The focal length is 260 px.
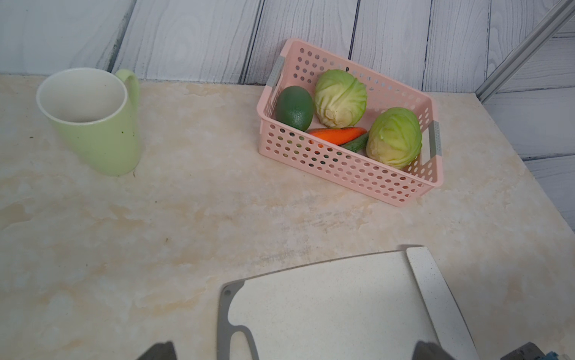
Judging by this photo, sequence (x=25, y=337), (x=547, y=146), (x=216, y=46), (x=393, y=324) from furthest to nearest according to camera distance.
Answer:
(x=547, y=146) > (x=216, y=46) > (x=393, y=324) > (x=25, y=337)

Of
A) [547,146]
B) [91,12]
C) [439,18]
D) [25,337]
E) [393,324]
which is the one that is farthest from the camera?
[547,146]

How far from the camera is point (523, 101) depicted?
2.097 ft

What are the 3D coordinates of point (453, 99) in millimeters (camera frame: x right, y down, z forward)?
(417, -186, 663)

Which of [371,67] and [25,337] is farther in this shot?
[371,67]

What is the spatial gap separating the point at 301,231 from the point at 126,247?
0.733 ft

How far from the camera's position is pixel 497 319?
37.4cm

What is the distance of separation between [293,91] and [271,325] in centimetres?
32.4

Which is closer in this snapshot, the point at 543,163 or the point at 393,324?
the point at 393,324

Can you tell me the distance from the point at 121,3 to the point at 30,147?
0.22 meters

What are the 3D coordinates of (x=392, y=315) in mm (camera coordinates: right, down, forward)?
(141, 172, 334)

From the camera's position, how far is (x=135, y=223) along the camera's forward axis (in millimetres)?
313

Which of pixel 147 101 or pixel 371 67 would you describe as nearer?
pixel 147 101

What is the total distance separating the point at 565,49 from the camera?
1.885ft

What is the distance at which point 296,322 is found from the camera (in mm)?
300

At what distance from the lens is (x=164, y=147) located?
38.0 centimetres

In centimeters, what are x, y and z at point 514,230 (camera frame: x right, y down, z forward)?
(43.0, 9.0, 48.2)

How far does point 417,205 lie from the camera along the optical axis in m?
0.45

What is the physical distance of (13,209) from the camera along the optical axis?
0.29 m

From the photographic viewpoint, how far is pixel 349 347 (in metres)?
0.30

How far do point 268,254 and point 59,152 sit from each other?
0.30 m

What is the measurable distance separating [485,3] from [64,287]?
0.81m

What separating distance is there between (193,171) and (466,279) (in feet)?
1.47
